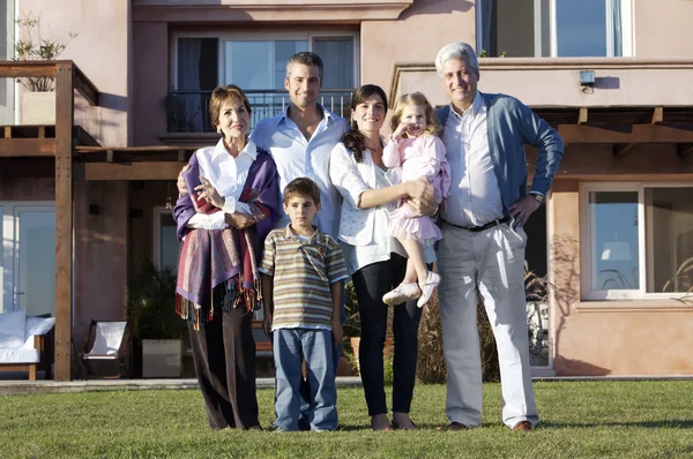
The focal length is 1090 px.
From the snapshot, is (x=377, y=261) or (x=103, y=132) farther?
(x=103, y=132)

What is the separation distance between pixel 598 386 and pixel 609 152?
4734mm

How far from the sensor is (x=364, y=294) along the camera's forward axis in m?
6.06

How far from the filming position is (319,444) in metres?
5.30

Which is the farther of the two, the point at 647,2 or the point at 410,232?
the point at 647,2

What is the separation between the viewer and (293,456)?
5070 millimetres

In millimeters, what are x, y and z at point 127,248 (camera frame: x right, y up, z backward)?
(-3269, -285, -16266)

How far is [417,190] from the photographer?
584 cm

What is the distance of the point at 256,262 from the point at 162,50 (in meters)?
11.0

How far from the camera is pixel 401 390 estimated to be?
6109 mm

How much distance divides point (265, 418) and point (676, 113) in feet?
27.4

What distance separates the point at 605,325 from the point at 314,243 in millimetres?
9751

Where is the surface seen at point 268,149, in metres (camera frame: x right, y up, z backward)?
(-0.46, 0.47, -6.40)

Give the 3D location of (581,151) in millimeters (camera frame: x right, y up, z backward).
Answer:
(3256, 1080, -15086)

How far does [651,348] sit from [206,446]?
10774mm

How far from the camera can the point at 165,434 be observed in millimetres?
6156

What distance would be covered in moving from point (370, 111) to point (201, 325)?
1.53 metres

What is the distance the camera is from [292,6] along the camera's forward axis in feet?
53.9

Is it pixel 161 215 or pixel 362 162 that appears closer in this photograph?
pixel 362 162

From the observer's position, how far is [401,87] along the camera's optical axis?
14430 mm

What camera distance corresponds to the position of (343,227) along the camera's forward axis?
6211mm
